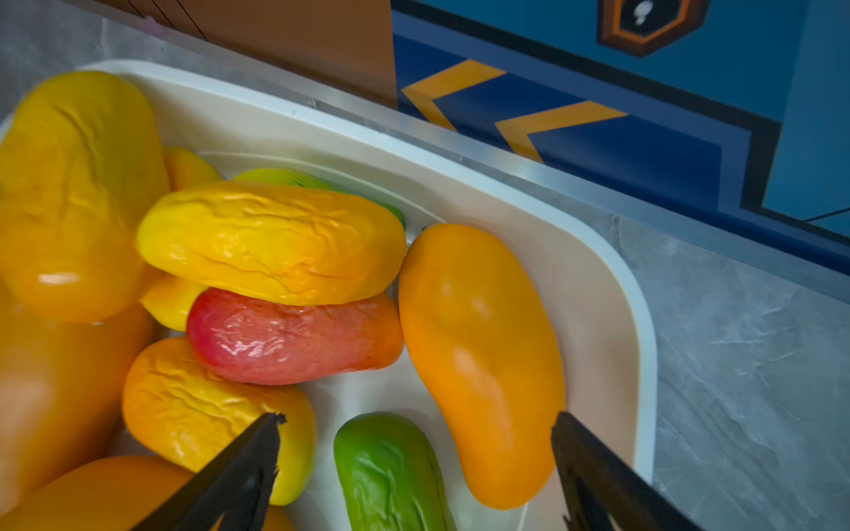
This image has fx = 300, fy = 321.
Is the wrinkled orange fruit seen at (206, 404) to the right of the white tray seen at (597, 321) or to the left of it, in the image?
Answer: Left
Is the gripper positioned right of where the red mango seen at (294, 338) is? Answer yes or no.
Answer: Yes
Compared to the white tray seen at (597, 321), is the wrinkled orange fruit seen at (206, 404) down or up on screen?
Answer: Down
